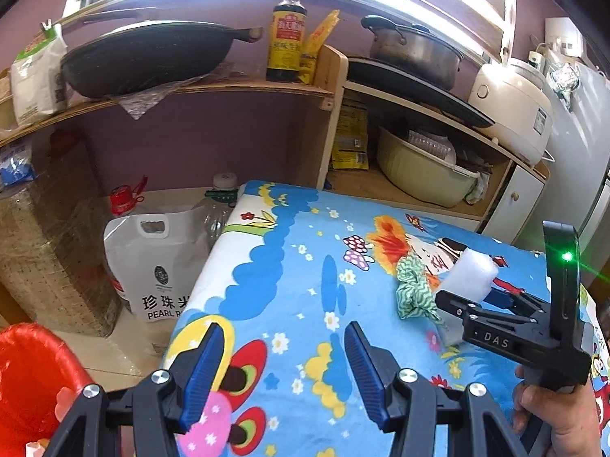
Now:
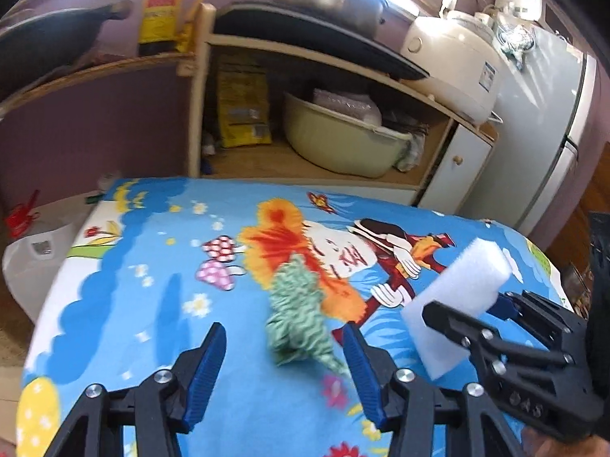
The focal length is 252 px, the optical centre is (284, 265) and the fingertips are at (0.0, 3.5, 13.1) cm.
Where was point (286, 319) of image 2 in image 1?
[412, 286]
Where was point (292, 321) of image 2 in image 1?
[417, 287]
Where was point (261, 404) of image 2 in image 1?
[393, 341]
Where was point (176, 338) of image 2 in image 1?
[336, 295]
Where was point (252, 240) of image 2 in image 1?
[375, 241]
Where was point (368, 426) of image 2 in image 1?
[452, 367]
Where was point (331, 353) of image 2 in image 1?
[436, 310]
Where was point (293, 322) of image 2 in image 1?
[417, 288]
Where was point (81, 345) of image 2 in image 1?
[256, 293]
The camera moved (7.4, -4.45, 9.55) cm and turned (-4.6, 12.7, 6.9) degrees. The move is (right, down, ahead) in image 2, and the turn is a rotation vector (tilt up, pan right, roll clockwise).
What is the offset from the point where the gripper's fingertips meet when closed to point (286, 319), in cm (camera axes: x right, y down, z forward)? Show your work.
Match in image 1: (412, 286)
Lens distortion: large, but it has little effect on this depth
With the camera's turn undone = (412, 286) rotated by (4.6, -12.7, -6.9) degrees = (348, 254)
Disparity in y = 254 - 319 = -65 px
Pixels from centre = 254 - 265 = -11 px
Depth = (focal length * move down - pixels from centre * move ahead) / disparity = (252 * (-4.45) - (-11) * 9.55) / (-65) = (-1121.4 - (-105.05)) / (-65) = -1016.35 / (-65) = 15.6 cm
Right of the camera = (x - centre x) * depth / focal length = (286 - 284) * 15.6 / 252 = 0.1 cm
Down from the camera = (y - centre y) * depth / focal length = (319 - 265) * 15.6 / 252 = 3.3 cm
From the fingertips = (right, down, depth) - fingertips = (0.1, 3.3, 15.6) - (0.0, 3.5, 13.1) = (0.1, -0.2, 2.5) cm
Between the fingers? no
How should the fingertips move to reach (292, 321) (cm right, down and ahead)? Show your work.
Match in image 1: (417, 287)
Lens distortion: large, but it has little effect on this depth
With the camera's turn undone = (417, 287) rotated by (4.6, -12.7, -6.9) degrees = (352, 254)
Disparity in y = 254 - 321 = -67 px
Pixels from centre = 254 - 265 = -11 px
Depth = (focal length * move down - pixels from centre * move ahead) / disparity = (252 * (-4.45) - (-11) * 9.55) / (-67) = (-1121.4 - (-105.05)) / (-67) = -1016.35 / (-67) = 15.2 cm
Right of the camera = (x - centre x) * depth / focal length = (292 - 284) * 15.2 / 252 = 0.5 cm
Down from the camera = (y - centre y) * depth / focal length = (321 - 265) * 15.2 / 252 = 3.4 cm
From the fingertips = (right, down, depth) - fingertips = (0.5, 3.4, 15.2) - (0.0, 3.5, 13.1) = (0.5, -0.1, 2.1) cm
Between the fingers? no
